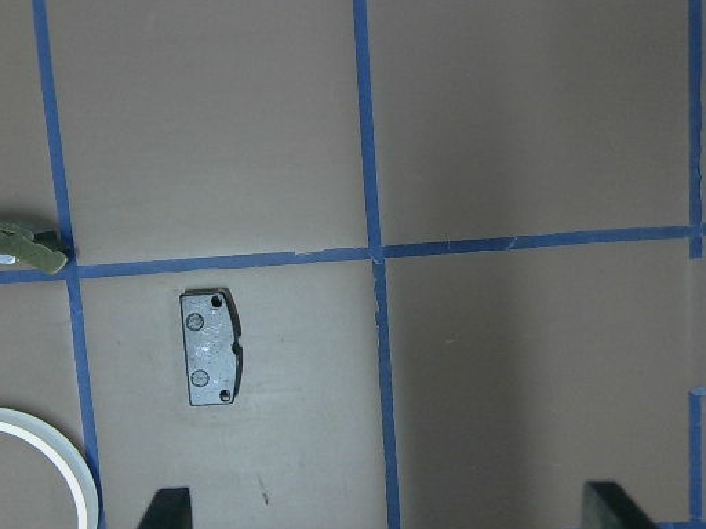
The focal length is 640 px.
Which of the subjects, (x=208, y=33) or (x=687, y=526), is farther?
(x=687, y=526)

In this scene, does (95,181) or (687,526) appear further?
(687,526)

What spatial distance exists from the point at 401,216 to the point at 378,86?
0.325 ft

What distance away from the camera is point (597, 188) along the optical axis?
48.7cm

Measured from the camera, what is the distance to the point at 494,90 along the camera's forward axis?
1.570ft

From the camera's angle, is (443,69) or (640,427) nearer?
(443,69)

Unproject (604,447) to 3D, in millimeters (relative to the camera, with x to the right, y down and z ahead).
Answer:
(198, 144, 509)

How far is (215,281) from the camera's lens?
19.42 inches

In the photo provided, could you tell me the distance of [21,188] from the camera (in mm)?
484

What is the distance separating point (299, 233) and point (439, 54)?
168 millimetres

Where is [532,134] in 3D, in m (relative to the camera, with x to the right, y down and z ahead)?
(0.134, -0.097, 0.483)

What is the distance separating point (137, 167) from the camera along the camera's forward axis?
0.483 m

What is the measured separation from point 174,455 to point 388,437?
6.77 inches

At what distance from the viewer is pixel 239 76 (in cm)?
47.6

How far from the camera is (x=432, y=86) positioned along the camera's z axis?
47.8 cm

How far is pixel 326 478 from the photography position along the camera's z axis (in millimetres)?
511

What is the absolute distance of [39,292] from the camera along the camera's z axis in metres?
0.494

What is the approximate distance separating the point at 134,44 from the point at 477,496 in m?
0.439

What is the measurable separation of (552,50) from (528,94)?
0.035 m

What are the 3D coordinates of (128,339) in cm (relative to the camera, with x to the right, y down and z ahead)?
(-17.6, 5.9, 49.8)

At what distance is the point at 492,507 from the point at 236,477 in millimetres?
207
